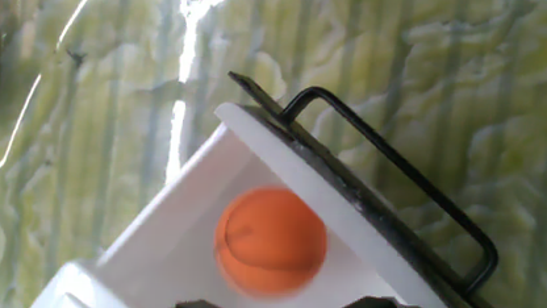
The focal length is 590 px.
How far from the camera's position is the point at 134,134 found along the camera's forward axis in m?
0.52

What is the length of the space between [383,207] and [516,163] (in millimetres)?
173

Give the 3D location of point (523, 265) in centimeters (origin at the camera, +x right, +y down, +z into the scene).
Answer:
(18.5, 8.2, 43.6)

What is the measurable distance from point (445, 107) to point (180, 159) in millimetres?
221

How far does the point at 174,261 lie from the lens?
1.297ft

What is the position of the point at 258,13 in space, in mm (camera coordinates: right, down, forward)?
(-12, -114, 482)

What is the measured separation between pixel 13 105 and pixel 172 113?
14.9cm

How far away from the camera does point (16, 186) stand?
548mm

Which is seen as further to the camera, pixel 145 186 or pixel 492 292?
pixel 145 186

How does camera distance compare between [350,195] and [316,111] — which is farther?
[316,111]

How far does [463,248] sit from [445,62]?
0.14m

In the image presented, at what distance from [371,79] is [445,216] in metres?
0.12

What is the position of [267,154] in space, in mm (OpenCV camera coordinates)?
(-3, 0, 290)

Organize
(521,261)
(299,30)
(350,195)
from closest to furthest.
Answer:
1. (350,195)
2. (521,261)
3. (299,30)

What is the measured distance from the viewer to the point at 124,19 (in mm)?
514

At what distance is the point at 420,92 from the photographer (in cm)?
45.0

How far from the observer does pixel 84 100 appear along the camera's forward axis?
0.53 metres

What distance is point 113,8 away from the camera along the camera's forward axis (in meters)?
0.52

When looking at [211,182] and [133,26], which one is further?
[133,26]

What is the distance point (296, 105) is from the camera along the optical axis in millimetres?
319

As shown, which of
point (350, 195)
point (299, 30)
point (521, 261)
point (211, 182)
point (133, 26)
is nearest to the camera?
point (350, 195)

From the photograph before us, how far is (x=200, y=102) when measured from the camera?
0.50m

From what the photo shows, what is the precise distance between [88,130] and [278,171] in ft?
0.96
